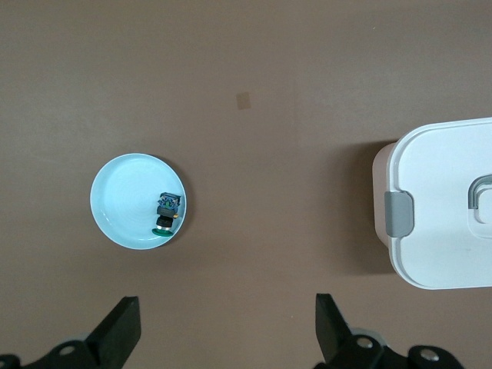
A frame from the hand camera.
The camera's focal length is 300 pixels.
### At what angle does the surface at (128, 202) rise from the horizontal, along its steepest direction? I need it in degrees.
0

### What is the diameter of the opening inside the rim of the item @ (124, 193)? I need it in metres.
0.17

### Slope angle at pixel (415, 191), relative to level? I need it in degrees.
1

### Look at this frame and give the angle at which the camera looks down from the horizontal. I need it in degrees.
83

